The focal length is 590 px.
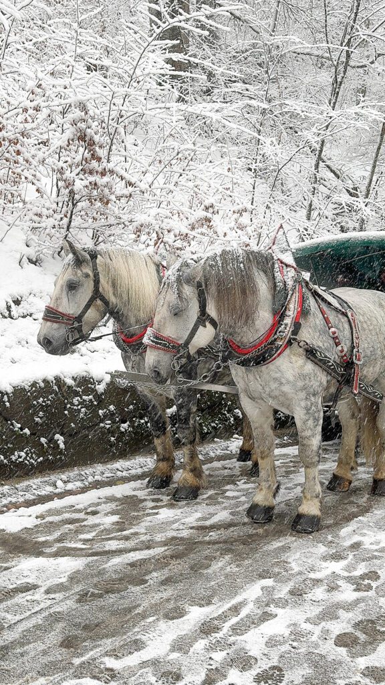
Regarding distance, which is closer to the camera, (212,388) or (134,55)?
(212,388)

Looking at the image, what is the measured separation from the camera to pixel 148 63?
6492 millimetres

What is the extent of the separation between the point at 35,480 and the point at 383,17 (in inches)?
380

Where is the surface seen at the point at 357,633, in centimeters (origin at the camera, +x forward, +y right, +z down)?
(247, 69, 122)

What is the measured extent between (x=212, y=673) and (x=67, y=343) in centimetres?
251

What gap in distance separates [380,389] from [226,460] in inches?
74.9

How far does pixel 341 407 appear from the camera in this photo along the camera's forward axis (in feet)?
15.0

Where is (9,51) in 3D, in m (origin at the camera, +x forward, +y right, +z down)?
(6.66, -2.06, -3.27)

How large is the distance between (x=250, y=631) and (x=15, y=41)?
577cm

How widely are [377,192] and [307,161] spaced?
2114 mm

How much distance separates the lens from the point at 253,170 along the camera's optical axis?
31.3 ft

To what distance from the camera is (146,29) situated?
426 inches

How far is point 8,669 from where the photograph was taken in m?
2.33

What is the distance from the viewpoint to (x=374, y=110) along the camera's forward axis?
9.07m

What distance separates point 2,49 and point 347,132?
7191mm

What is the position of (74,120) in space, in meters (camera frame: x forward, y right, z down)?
(5.64, -1.13, -2.12)

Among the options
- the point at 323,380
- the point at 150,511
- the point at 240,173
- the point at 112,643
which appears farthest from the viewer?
the point at 240,173

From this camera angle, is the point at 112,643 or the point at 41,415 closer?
the point at 112,643

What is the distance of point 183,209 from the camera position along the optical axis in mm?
6172

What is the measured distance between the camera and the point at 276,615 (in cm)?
264

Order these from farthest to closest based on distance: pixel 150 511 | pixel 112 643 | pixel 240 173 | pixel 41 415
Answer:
pixel 240 173 > pixel 41 415 > pixel 150 511 > pixel 112 643

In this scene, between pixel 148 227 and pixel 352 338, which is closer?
pixel 352 338

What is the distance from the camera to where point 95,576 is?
10.4 feet
